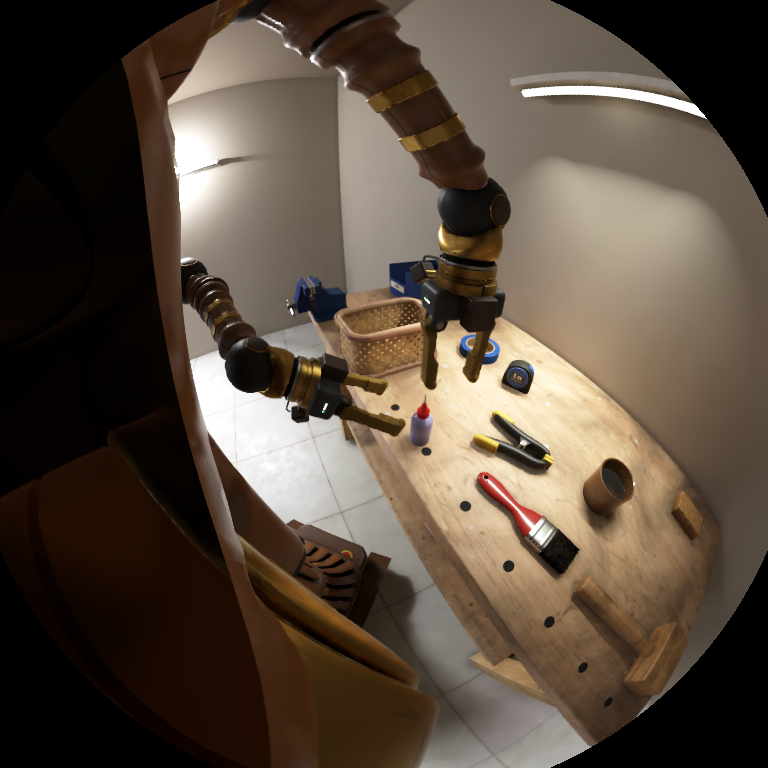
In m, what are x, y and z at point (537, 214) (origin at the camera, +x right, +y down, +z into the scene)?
(0.462, -0.510, 0.539)

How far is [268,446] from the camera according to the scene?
1.366m

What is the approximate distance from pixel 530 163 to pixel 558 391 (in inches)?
27.07

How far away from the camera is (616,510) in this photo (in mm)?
284

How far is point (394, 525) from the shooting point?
103.4 centimetres

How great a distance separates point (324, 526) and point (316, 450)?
0.453 meters

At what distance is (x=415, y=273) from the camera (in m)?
0.307

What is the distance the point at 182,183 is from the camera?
3.686 feet

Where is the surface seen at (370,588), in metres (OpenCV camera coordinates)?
(-0.050, 0.755, 0.717)

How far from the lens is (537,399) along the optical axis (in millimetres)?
517

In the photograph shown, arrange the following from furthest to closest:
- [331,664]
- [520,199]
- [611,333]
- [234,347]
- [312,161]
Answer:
[312,161] → [520,199] → [611,333] → [234,347] → [331,664]

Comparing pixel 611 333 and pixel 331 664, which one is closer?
pixel 331 664

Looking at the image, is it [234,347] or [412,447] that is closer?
[234,347]

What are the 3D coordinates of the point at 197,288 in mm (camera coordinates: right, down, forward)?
(-323, -165, 331)

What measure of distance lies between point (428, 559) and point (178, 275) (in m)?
0.943

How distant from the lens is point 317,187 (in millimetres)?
1724

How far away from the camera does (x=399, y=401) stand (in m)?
0.522

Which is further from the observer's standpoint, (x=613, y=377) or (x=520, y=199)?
(x=520, y=199)

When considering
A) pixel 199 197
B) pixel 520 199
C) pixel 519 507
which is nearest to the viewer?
pixel 519 507

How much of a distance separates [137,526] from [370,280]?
2034 mm

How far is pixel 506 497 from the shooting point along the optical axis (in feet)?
1.098

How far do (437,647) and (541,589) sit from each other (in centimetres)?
82.9

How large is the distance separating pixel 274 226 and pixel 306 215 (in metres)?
0.306
